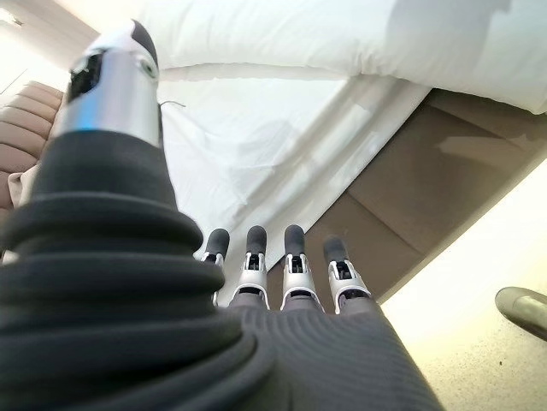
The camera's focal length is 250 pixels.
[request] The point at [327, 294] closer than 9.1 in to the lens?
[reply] No
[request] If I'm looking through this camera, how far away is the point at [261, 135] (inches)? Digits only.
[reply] 18.6
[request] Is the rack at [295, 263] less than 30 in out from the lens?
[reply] Not in frame
